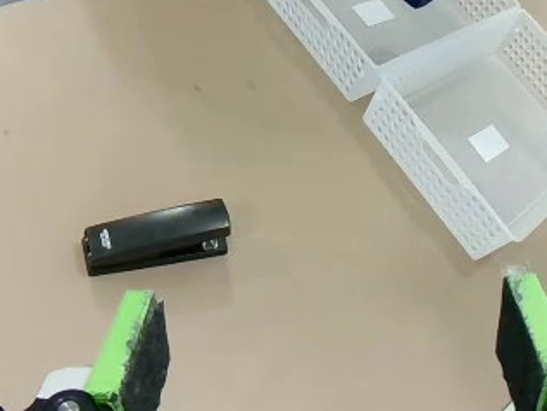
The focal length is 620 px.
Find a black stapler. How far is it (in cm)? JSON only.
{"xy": [185, 232], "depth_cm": 47.0}
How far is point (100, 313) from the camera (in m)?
0.455
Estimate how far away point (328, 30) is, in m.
0.653
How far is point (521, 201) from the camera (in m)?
0.680
